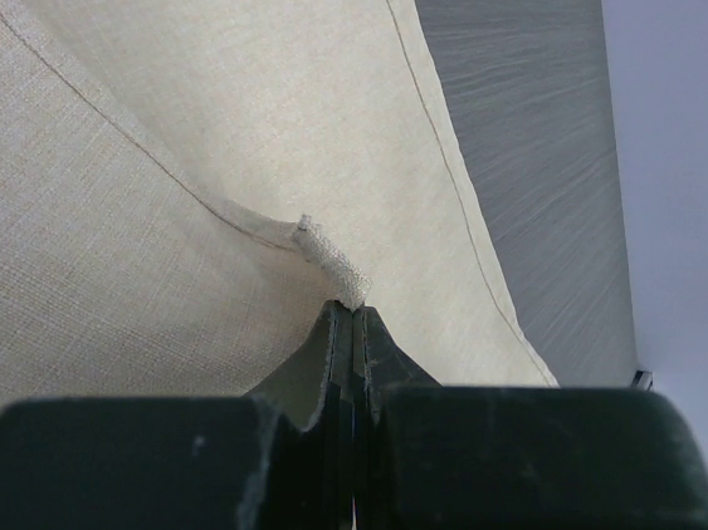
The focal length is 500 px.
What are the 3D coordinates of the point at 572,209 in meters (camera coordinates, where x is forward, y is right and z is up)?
(0.473, 0.213, 0.054)

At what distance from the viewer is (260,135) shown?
203 millimetres

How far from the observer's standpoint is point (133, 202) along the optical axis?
161 millimetres

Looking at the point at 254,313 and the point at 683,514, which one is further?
the point at 254,313

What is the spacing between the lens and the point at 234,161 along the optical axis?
0.194 metres

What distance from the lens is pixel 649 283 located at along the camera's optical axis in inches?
25.48

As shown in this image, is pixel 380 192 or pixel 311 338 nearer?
pixel 311 338

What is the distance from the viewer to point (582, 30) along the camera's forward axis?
496 mm

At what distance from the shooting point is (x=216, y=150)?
7.40 inches

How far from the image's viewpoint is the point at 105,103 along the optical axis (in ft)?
0.509

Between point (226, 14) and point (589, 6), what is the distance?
47.6 cm

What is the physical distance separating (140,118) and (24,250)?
5.7cm

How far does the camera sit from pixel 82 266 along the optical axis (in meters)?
0.150

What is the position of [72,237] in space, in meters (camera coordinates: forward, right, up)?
(0.148, -0.084, 0.008)

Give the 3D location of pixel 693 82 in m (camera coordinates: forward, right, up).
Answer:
(0.542, 0.384, 0.207)

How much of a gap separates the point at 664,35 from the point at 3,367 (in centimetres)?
67.2

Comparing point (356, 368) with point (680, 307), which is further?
point (680, 307)

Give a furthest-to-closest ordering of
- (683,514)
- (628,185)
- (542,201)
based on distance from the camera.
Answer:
(628,185)
(542,201)
(683,514)

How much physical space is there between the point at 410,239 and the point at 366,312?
6.04 inches

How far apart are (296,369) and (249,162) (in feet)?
0.417

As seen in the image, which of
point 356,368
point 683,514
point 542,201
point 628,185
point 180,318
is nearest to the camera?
point 683,514

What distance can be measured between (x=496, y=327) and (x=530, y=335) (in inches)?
2.48

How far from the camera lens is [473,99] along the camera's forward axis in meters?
0.334
